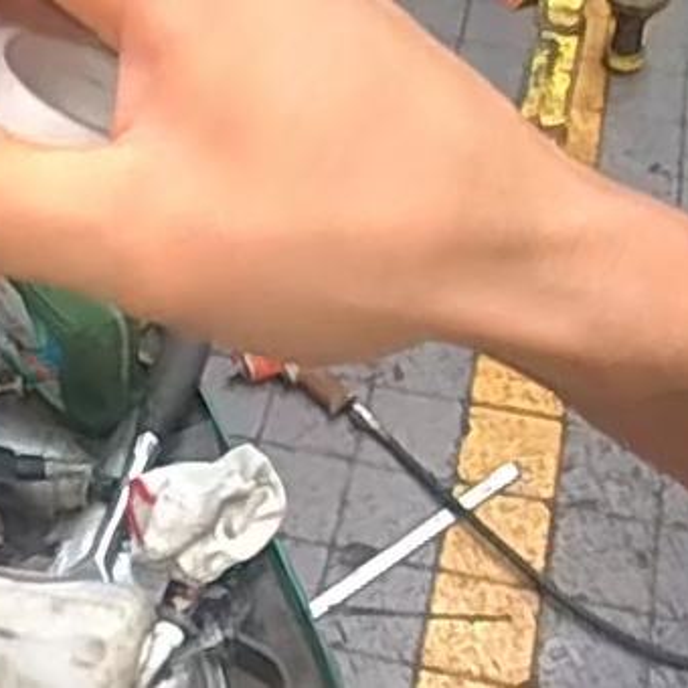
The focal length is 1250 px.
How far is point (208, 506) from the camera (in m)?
0.745
